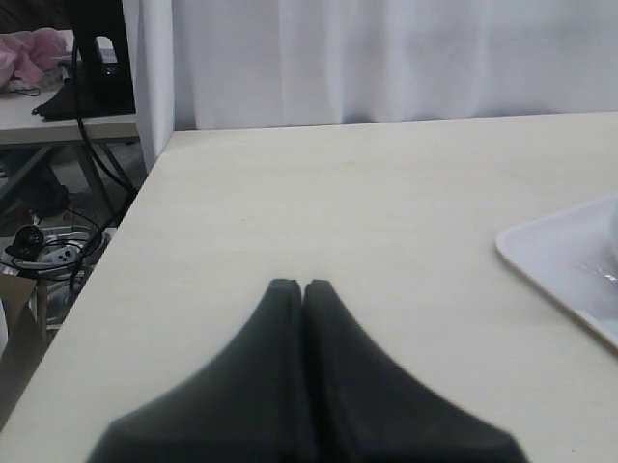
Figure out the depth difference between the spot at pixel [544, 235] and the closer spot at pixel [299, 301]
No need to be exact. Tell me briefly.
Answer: That's about 337 millimeters.
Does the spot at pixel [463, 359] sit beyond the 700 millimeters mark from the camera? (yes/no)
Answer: no
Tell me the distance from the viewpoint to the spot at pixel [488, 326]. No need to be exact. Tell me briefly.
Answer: Depth: 351 millimeters.
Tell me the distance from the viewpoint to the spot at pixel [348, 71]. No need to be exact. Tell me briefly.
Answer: About 651 millimeters from the camera.
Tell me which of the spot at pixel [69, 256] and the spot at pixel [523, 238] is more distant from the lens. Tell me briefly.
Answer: The spot at pixel [69, 256] is more distant.
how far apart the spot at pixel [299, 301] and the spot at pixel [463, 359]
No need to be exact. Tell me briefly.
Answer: Looks like 262 millimeters.
